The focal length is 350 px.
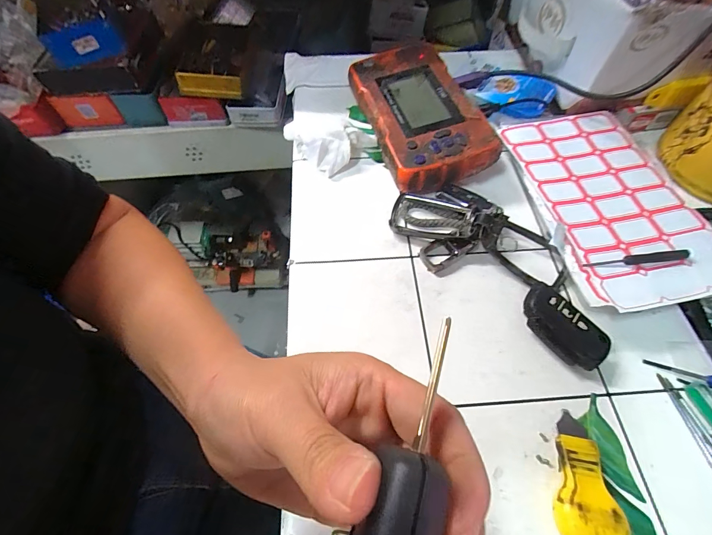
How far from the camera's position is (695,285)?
0.256 metres

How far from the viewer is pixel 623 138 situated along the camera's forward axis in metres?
0.335

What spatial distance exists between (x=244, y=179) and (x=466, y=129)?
0.701 meters

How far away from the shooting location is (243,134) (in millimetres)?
593

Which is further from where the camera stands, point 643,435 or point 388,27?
point 388,27

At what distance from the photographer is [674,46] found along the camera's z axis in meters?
0.310

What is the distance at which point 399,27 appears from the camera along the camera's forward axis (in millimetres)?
600

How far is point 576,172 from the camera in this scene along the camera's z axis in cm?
31.2

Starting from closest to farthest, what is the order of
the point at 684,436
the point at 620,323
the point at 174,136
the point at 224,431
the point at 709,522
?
the point at 224,431, the point at 709,522, the point at 684,436, the point at 620,323, the point at 174,136

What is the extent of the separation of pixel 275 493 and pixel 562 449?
18.0 centimetres

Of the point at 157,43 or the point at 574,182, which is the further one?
the point at 157,43

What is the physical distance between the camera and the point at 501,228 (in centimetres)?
29.4

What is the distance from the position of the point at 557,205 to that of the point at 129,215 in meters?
0.343

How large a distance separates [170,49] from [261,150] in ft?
0.812

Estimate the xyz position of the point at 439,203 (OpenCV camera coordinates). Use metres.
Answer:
(0.074, -0.057, 0.310)

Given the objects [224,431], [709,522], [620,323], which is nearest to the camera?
[224,431]

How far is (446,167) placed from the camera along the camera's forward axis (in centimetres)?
30.3

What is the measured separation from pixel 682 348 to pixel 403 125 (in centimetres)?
28.3

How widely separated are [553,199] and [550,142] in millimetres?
74

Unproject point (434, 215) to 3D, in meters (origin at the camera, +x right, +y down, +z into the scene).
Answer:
(0.072, -0.047, 0.315)

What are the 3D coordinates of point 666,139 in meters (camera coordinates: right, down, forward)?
(0.303, -0.125, 0.339)

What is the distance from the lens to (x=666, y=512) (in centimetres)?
21.0
